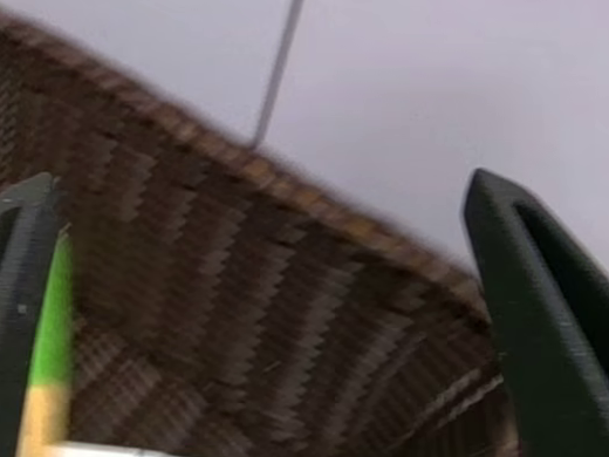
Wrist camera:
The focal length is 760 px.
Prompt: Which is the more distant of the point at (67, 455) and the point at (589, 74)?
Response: point at (67, 455)

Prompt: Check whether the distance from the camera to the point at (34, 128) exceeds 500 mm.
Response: no

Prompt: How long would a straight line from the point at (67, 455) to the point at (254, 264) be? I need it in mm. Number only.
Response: 92

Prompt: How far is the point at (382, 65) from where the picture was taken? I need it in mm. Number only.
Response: 239

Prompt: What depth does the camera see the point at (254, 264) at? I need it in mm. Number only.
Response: 275

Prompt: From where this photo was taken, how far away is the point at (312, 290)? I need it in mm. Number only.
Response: 268

